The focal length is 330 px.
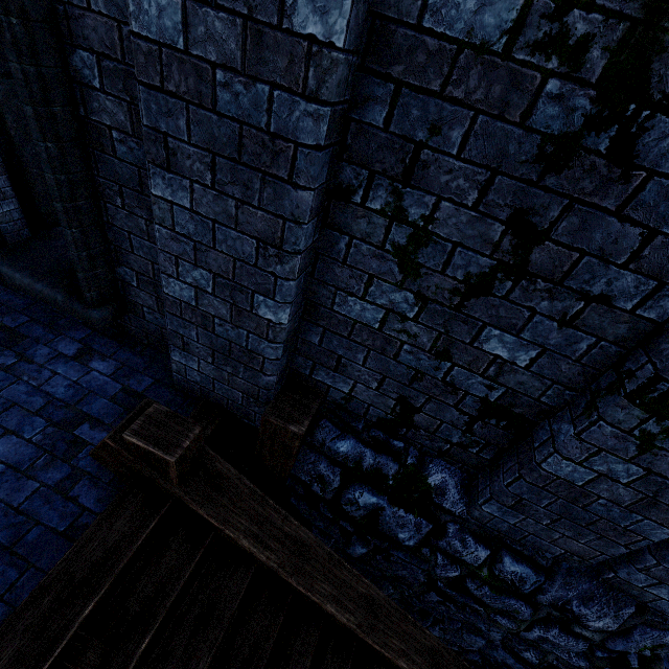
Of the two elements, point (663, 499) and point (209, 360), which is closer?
point (663, 499)

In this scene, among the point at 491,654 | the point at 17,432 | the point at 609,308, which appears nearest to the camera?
the point at 609,308

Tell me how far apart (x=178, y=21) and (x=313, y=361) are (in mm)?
2137

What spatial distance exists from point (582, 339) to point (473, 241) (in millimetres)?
857

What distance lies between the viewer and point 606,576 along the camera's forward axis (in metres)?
2.65

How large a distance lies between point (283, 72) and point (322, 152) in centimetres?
34

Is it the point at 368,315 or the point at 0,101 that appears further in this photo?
the point at 0,101

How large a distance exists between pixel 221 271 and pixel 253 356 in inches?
28.2

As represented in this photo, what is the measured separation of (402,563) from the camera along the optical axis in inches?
124

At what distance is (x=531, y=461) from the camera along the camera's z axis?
227 centimetres

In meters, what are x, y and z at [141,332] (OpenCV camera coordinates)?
(-1.99, -0.02, 3.45)

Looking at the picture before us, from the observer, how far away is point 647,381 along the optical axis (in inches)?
65.4

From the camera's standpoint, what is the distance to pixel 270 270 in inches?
80.4

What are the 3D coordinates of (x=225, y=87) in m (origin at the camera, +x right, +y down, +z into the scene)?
(-0.50, -1.13, 1.53)

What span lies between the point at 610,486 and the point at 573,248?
154 centimetres

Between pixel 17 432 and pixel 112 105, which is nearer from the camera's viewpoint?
pixel 112 105

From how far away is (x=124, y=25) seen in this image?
70.6 inches

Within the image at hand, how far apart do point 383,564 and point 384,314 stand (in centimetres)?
260

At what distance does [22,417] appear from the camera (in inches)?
108

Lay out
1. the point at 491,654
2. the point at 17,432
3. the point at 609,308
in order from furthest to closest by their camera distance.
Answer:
the point at 491,654 → the point at 17,432 → the point at 609,308

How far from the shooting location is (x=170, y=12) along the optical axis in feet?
4.68

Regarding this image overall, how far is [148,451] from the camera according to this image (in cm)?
204

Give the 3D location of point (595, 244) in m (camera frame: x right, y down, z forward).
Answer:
(1.27, -0.44, 1.62)
